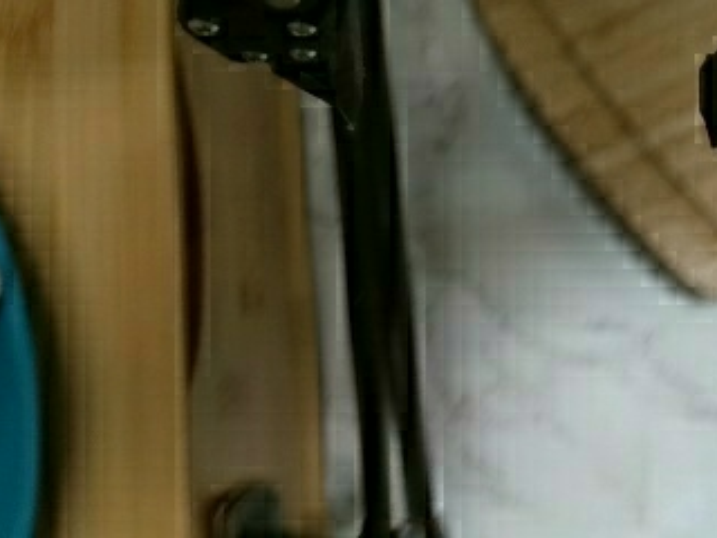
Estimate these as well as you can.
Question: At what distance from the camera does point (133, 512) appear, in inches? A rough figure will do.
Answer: around 7 inches

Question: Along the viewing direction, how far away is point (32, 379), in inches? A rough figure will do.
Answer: around 6 inches

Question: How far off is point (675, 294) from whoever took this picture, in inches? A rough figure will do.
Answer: around 11 inches

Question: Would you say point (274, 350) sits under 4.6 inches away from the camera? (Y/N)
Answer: N

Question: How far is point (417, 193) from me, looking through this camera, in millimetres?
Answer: around 312 millimetres

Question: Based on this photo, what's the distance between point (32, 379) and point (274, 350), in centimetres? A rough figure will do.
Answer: around 11 centimetres

